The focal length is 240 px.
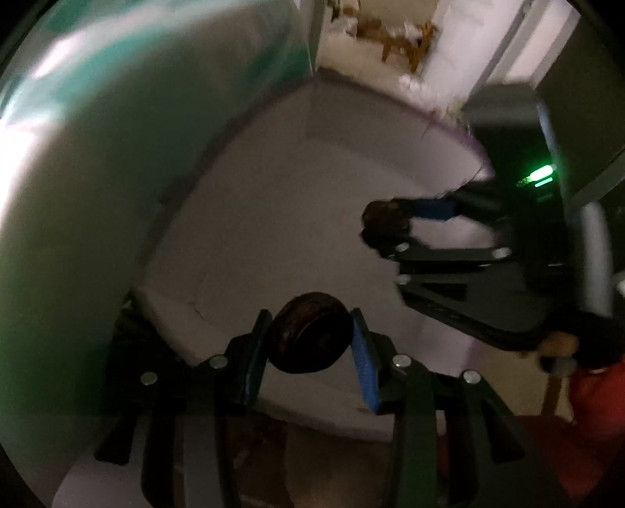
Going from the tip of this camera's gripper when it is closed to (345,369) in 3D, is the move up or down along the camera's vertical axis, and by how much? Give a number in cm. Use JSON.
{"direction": "down", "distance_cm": 8.1}

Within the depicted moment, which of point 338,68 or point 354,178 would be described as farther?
point 338,68

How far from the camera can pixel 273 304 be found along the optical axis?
247 millimetres

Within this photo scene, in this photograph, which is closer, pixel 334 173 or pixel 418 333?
pixel 418 333

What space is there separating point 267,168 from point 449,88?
1.515 meters

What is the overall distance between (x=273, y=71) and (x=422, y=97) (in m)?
1.511

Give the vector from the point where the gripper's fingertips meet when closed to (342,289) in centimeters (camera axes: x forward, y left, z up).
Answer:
(13.2, -3.4, -0.1)

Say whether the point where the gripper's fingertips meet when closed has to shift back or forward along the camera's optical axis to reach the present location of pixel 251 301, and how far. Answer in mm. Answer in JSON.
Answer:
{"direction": "forward", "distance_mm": 114}

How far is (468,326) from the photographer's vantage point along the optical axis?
87mm

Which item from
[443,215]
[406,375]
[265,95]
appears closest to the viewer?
[406,375]

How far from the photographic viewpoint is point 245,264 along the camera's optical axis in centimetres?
25.8

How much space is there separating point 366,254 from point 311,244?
66 mm

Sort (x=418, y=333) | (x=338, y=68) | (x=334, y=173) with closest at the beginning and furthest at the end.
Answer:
(x=418, y=333) < (x=334, y=173) < (x=338, y=68)

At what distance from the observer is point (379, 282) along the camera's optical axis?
26.9 centimetres

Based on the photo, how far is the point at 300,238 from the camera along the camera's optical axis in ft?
0.912

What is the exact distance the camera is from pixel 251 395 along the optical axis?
0.070 m

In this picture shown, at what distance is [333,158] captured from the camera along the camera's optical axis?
0.309 metres

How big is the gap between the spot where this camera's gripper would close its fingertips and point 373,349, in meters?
0.051

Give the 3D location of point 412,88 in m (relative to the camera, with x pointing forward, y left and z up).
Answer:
(1.224, -0.680, 1.133)

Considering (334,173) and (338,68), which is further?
(338,68)

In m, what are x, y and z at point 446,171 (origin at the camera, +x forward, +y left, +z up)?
(0.250, -0.167, 0.106)

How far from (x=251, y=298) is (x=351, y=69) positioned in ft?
5.519

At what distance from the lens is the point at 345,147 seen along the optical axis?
28.8 centimetres

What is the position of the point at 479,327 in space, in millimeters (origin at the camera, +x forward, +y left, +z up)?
(81, -72, -30)

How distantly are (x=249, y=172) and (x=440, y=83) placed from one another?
1630 mm

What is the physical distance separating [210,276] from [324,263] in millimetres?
129

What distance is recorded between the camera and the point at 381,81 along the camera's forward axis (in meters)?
1.232
